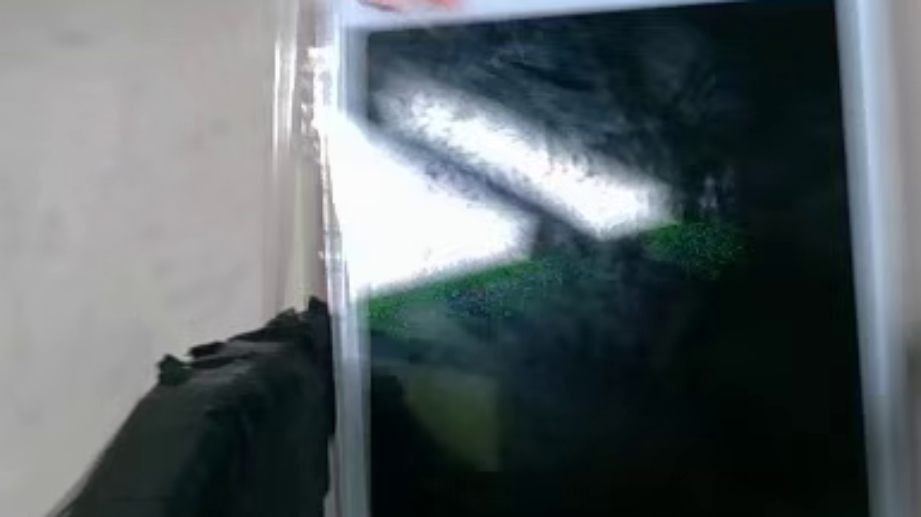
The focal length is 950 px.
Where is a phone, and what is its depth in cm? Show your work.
Pixel: (613, 278)
Opposite edges: (342, 370), (897, 344)
Apparent span = sqrt((897 - 342)**2 + (370 - 344)**2) = 556 px
Real span ~ 5.6 cm
Distance from the camera = focal length * real span / apparent span = 950 * 5.6 / 556 = 9.6 cm
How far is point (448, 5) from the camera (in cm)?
9.7
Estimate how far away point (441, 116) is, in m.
0.096
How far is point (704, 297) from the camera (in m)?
0.093
